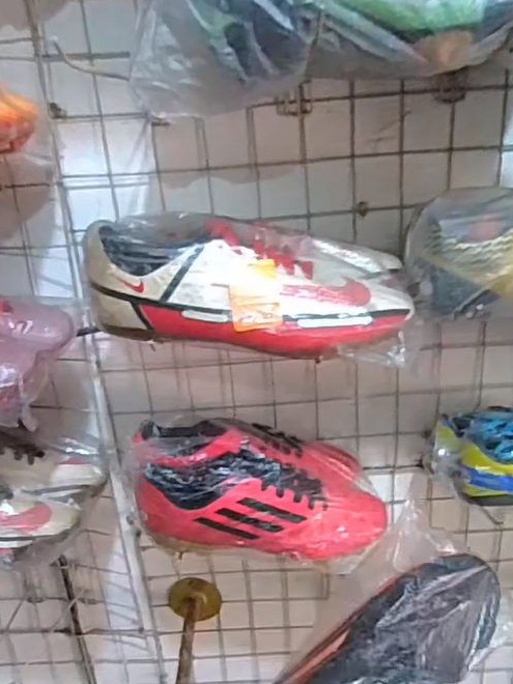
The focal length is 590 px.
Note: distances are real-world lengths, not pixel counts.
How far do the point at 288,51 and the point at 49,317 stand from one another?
0.322 meters

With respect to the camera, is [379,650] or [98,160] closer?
[379,650]

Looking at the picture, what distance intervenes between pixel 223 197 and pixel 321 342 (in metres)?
0.241

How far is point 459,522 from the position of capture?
0.747 meters

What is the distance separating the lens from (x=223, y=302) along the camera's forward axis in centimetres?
49.2

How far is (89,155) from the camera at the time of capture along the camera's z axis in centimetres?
65.0

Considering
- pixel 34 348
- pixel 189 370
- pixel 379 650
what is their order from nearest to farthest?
pixel 379 650 < pixel 34 348 < pixel 189 370

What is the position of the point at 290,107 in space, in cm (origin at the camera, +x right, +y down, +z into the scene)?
(3.5, -21.9, 62.7)

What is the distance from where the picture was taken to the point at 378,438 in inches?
28.30

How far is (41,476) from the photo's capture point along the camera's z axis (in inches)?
24.39

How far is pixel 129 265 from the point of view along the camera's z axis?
507 mm

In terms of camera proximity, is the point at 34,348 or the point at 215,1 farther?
the point at 34,348

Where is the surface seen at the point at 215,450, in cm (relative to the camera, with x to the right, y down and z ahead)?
(-4.2, 11.5, 58.7)

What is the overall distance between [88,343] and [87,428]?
0.101m

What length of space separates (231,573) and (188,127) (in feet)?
1.818

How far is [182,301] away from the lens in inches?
19.37

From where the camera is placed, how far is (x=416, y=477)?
728 mm

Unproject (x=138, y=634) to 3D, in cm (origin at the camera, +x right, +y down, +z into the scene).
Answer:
(-17.3, 43.0, 79.4)

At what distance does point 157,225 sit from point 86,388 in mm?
237

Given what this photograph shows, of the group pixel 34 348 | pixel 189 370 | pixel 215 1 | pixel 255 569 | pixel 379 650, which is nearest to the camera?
pixel 379 650

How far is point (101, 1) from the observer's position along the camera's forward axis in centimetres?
61.7

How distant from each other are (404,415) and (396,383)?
0.142ft

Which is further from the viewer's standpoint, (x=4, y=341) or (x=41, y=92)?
(x=41, y=92)
